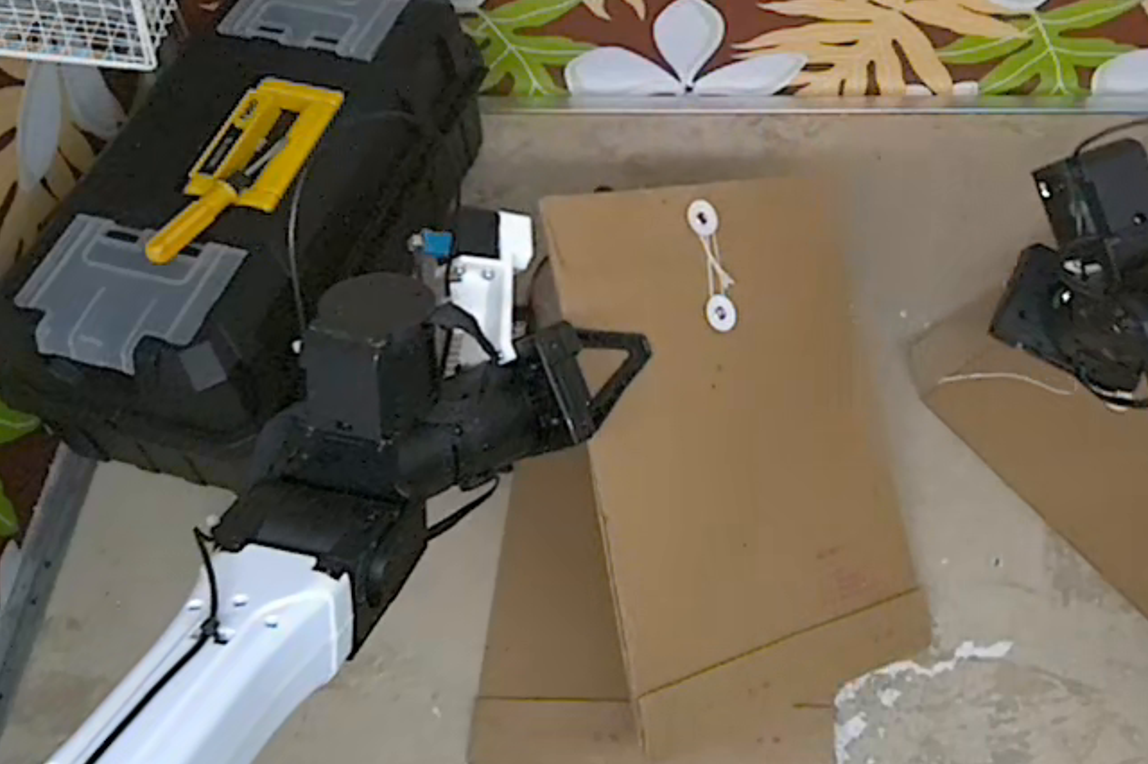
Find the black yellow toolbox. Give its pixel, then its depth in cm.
(212, 305), 86.6 cm
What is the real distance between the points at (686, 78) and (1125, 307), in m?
0.654
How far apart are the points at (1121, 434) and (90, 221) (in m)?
0.769
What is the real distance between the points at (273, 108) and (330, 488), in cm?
43.0
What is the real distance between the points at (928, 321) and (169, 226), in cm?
57.5
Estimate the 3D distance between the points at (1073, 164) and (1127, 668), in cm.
37.4
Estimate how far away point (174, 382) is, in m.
0.846
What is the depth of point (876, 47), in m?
1.219
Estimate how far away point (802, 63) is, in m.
1.242
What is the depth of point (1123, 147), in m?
0.745
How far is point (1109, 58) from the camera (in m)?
1.236
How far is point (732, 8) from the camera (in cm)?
118.5
